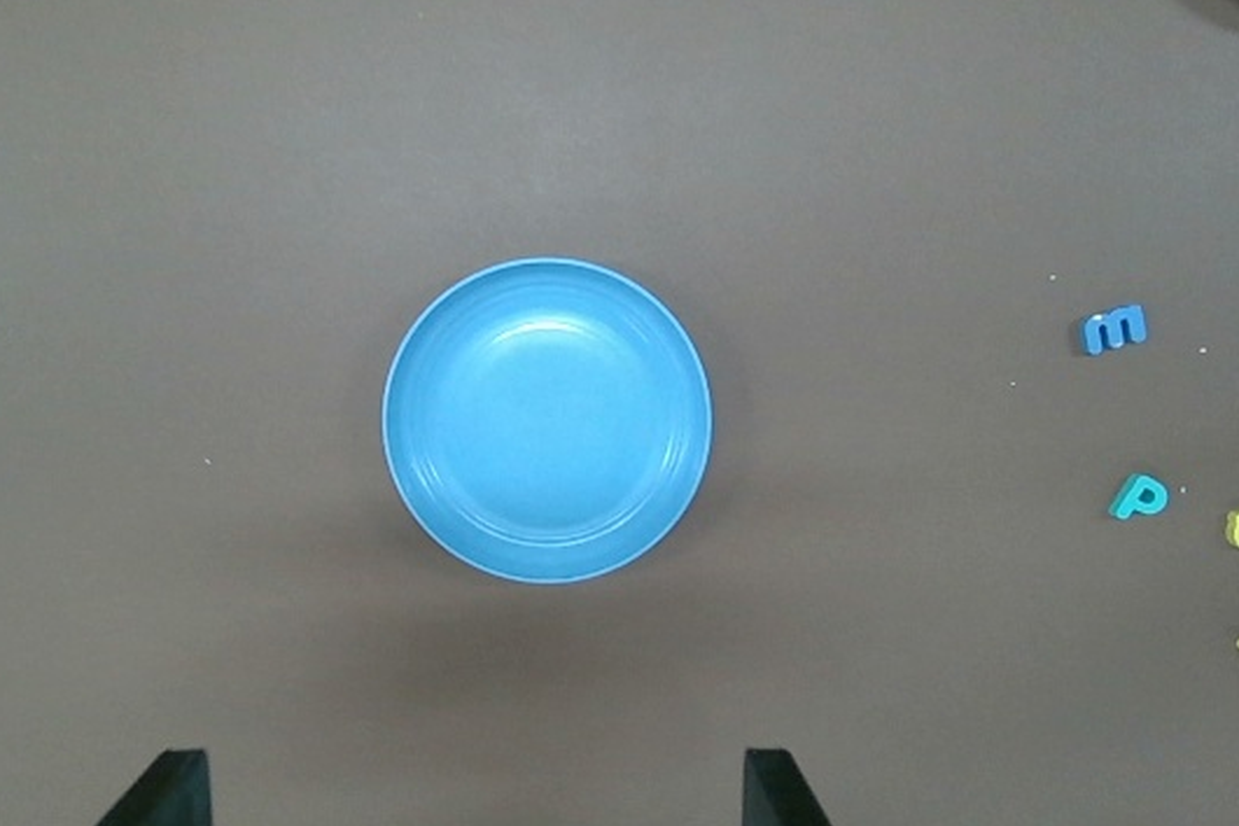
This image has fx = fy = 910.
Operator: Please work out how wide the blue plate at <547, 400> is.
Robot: 19.6 cm
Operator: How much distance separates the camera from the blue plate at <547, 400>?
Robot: 55.6 cm
